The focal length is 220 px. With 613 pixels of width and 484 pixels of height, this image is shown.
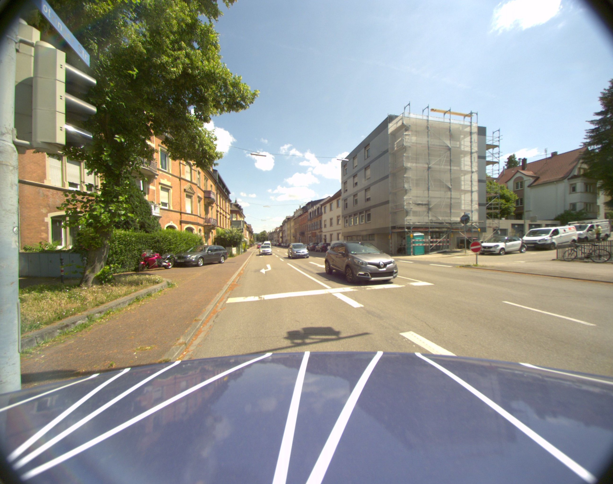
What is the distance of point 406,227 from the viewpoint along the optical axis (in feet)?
73.4

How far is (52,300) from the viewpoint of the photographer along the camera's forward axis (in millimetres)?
5347

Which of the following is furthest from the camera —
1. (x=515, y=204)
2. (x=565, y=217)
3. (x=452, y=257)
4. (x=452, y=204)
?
(x=515, y=204)

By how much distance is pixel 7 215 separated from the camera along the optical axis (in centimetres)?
1049

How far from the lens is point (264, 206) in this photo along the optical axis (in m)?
39.4

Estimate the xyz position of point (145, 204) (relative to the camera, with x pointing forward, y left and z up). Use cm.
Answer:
(1340, 1012, 251)

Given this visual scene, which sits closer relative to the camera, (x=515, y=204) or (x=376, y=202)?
(x=376, y=202)

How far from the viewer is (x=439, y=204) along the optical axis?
21.0m

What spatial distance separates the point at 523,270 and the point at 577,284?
10.2 feet

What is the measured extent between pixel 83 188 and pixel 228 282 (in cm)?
1180

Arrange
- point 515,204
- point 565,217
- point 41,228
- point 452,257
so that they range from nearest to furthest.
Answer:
point 41,228
point 452,257
point 565,217
point 515,204

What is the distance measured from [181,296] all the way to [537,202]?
53.1 meters

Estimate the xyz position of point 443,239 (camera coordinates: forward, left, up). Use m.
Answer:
(21.26, -13.45, 0.43)

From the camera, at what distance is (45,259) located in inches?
390

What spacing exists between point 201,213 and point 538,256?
105 feet

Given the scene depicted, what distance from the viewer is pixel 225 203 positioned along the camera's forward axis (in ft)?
135

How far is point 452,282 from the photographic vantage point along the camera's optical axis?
8417 mm

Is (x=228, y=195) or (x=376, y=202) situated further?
(x=228, y=195)

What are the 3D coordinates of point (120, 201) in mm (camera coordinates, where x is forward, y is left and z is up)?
(6521, 5656, 1301)

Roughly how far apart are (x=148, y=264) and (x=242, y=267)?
5.41m

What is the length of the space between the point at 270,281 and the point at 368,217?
69.5ft

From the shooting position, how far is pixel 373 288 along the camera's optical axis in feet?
24.8

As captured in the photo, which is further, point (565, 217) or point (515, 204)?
point (515, 204)
